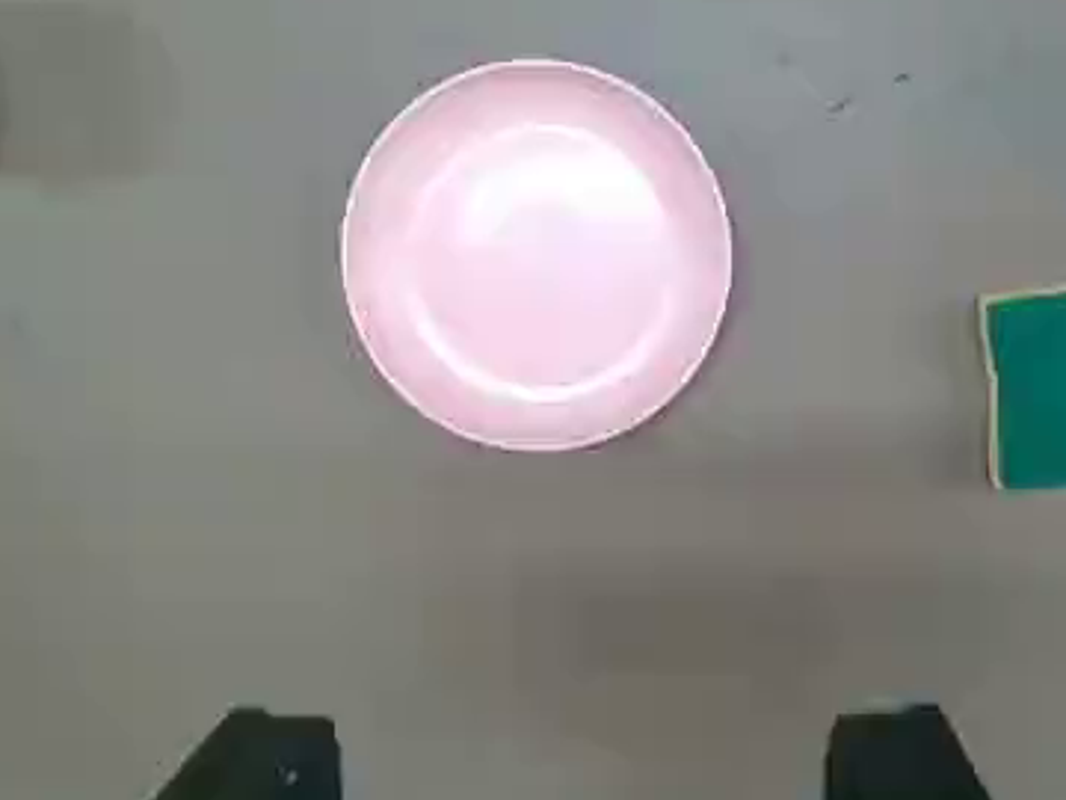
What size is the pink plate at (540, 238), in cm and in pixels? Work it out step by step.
Real size ≈ 19.8 cm
Edges: (535, 60), (535, 448)
Apparent size = 448 - 60 = 388 px
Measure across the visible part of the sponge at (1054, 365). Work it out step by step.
Real size ≈ 10.2 cm
Edges: (1049, 287), (1064, 485)
Apparent size = sqrt((1064 - 1049)^2 + (485 - 287)^2) = 199 px
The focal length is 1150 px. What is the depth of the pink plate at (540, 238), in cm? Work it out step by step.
Distance from the camera = focal length * real size / apparent size = 1150 * 19.8 / 388 = 58.7 cm
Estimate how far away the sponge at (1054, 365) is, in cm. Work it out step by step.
Distance from the camera = focal length * real size / apparent size = 1150 * 10.2 / 199 = 58.9 cm
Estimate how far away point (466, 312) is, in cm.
60.5
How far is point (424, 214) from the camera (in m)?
0.60
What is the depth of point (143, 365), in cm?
61.6
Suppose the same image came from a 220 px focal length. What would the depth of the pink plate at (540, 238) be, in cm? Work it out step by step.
Distance from the camera = focal length * real size / apparent size = 220 * 19.8 / 388 = 11.2 cm
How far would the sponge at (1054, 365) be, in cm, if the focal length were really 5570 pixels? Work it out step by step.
Distance from the camera = focal length * real size / apparent size = 5570 * 10.2 / 199 = 285.5 cm
